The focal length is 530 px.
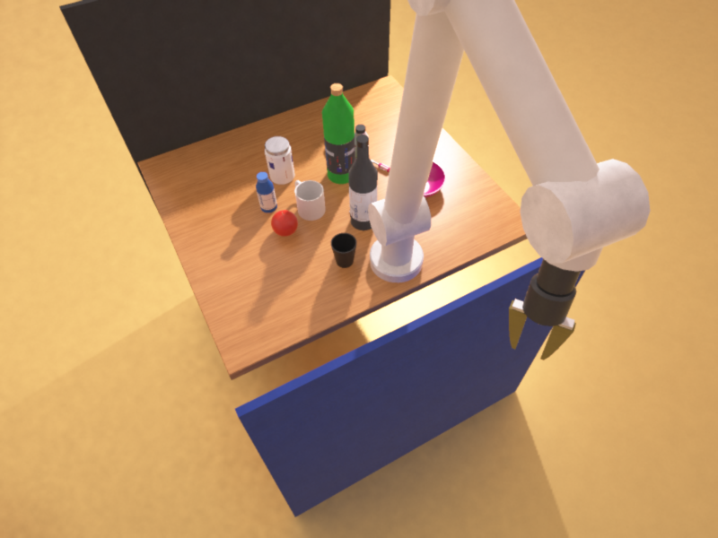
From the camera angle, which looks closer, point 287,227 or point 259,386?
point 287,227

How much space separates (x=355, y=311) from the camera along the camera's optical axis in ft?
4.391

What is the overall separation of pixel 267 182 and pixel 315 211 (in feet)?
0.509

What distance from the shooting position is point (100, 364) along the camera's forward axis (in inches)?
85.42

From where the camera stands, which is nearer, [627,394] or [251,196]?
[251,196]

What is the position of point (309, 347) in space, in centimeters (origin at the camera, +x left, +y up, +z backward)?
(20.8, -32.8, -220.1)

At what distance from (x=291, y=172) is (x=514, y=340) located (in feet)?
3.066

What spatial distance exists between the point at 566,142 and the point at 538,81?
0.085m

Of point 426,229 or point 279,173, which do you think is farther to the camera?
point 279,173

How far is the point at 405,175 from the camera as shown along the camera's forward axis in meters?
1.066

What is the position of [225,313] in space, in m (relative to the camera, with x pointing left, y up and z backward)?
(0.339, -0.113, -1.341)

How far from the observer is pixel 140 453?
195.7 centimetres

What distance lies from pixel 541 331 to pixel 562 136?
1.073m

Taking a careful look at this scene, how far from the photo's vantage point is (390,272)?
4.480ft

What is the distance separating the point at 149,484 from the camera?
1891 mm

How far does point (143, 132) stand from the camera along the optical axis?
1.646m

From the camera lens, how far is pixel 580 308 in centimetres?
229.1

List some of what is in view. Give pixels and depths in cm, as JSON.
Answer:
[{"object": "bottle", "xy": [338, 135], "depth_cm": 145.0}, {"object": "mug", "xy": [310, 193], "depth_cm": 153.7}, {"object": "jar", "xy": [279, 160], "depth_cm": 151.8}]
